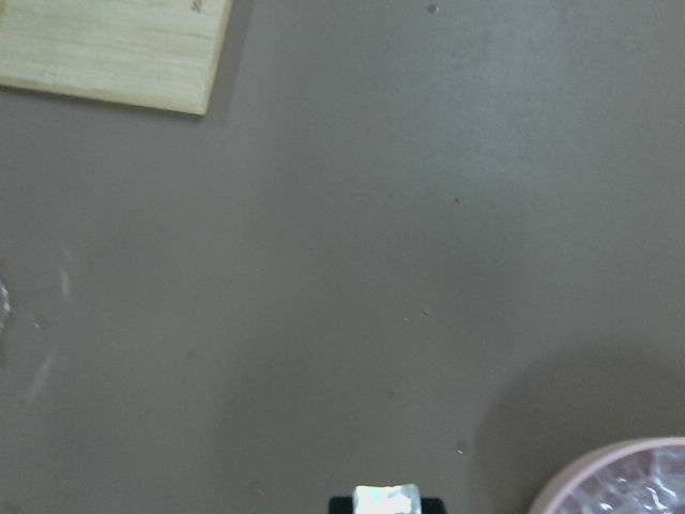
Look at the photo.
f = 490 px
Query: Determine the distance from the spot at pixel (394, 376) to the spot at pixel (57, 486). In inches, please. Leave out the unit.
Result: 11.3
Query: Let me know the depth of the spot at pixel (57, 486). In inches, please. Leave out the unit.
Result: 15.7
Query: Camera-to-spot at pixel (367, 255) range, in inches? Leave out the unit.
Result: 16.0
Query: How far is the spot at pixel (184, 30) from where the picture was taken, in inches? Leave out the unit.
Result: 17.1
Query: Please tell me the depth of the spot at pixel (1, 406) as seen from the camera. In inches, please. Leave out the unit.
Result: 16.3
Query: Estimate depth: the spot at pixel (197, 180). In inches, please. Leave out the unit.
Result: 16.9
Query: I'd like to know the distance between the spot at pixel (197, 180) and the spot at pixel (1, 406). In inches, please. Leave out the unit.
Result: 9.9
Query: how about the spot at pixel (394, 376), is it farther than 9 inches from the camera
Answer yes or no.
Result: Yes
